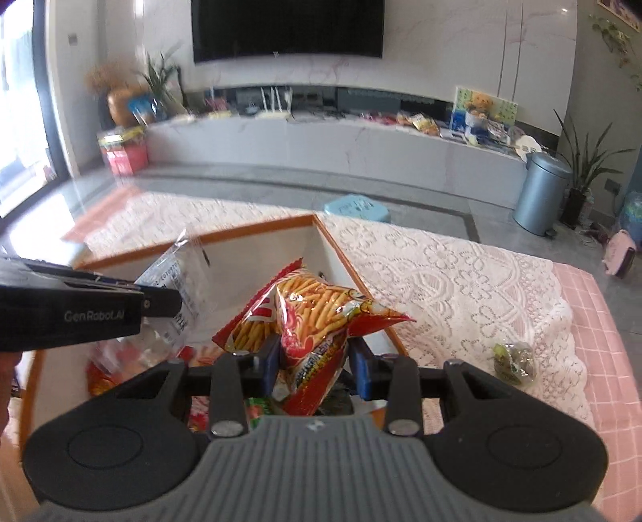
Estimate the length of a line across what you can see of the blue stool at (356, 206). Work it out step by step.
Physical size ≈ 21.5 cm
Endpoints: (330, 202), (388, 211)
Size in pixels = √((388 − 330)² + (211 − 202)²) = 59 px
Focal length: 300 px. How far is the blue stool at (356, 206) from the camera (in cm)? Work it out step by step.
Depth = focal length × physical size / size in pixels = 300 × 21.5 / 59 = 109.3 cm
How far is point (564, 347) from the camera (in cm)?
30.4
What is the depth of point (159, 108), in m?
1.706
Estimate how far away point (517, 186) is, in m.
1.351
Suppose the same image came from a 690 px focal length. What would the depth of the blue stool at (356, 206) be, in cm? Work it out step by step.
Depth = focal length × physical size / size in pixels = 690 × 21.5 / 59 = 251.4 cm
